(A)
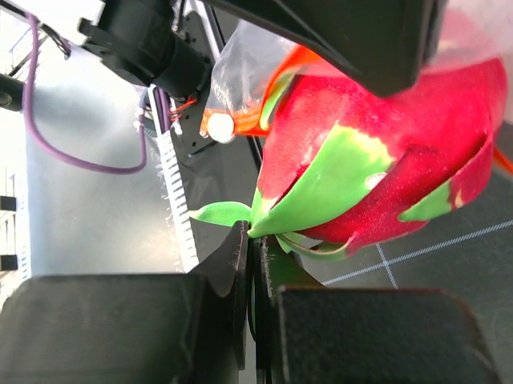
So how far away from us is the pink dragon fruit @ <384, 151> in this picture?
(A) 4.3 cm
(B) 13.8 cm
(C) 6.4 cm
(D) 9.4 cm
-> (D) 9.4 cm
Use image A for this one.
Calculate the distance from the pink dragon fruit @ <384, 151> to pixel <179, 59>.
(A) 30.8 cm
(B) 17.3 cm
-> (A) 30.8 cm
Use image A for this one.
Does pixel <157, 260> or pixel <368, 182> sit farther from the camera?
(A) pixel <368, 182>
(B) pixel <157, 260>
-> (B) pixel <157, 260>
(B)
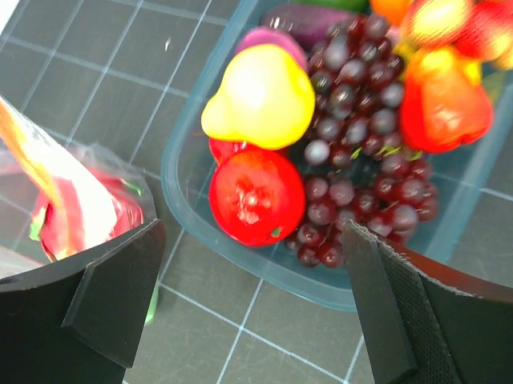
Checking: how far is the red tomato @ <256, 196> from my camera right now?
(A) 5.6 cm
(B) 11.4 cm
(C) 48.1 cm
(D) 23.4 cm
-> (D) 23.4 cm
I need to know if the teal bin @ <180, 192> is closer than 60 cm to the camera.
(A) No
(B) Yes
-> (B) Yes
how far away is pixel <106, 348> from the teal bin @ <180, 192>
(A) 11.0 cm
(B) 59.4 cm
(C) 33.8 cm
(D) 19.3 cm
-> (D) 19.3 cm
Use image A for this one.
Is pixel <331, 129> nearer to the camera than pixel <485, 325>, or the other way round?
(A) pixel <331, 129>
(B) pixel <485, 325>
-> (A) pixel <331, 129>
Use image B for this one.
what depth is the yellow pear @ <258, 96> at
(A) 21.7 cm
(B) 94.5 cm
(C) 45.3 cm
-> (A) 21.7 cm
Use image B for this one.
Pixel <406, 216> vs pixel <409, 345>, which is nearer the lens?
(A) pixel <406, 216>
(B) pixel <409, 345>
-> (B) pixel <409, 345>
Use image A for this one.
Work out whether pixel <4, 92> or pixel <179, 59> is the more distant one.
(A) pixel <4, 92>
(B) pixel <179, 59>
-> (A) pixel <4, 92>
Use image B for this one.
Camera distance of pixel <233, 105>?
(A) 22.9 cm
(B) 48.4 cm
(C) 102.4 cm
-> (A) 22.9 cm
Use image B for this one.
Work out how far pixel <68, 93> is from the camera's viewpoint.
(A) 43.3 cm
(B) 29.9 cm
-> (A) 43.3 cm
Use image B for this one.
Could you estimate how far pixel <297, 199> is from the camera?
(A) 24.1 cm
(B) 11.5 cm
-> (A) 24.1 cm
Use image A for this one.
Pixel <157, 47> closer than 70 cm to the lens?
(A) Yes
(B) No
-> (A) Yes
